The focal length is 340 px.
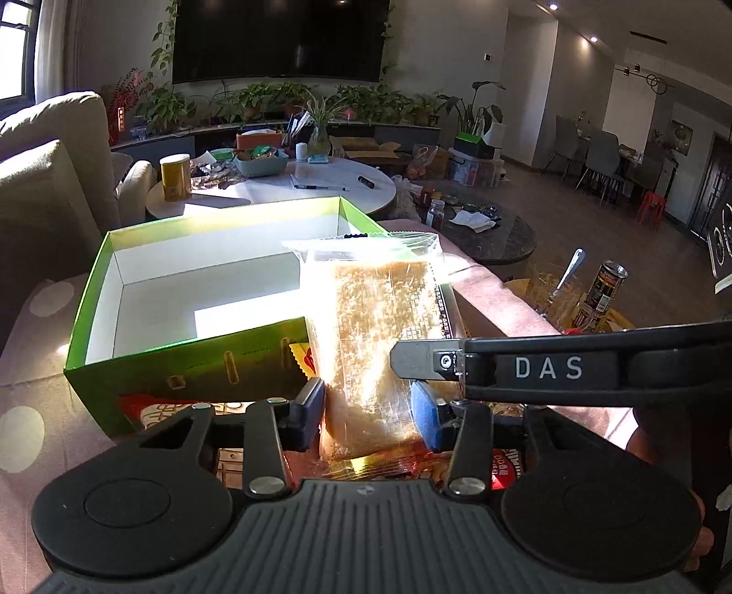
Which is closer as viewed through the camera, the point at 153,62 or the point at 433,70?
the point at 153,62

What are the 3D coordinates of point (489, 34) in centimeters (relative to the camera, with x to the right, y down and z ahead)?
(123.3, -269.7, 244.1)

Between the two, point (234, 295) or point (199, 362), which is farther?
point (234, 295)

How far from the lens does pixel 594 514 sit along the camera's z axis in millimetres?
43

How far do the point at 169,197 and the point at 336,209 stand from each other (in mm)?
666

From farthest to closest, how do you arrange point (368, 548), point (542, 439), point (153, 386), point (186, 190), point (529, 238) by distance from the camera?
1. point (529, 238)
2. point (186, 190)
3. point (153, 386)
4. point (542, 439)
5. point (368, 548)

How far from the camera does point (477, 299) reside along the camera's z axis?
363 millimetres

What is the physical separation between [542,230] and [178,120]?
2.67 metres

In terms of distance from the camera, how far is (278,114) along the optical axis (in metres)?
2.10

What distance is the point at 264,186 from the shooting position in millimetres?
905

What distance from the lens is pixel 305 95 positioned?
2.12 meters

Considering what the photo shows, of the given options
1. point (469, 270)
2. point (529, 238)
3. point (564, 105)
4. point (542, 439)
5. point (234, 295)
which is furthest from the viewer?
point (564, 105)

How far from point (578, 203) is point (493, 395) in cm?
398.0

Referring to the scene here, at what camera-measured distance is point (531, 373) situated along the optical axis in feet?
0.26

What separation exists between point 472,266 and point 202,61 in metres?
2.38

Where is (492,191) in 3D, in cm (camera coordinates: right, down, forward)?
(109.3, -97.7, 268.4)

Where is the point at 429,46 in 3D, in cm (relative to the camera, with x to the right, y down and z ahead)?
(55.8, -226.0, 232.0)

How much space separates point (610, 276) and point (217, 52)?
2.50 m

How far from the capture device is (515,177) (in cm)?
338.6

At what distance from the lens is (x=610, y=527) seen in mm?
39

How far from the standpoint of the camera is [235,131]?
6.479 feet

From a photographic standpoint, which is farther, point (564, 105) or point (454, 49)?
point (564, 105)

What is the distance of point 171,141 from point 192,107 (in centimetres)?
28.9
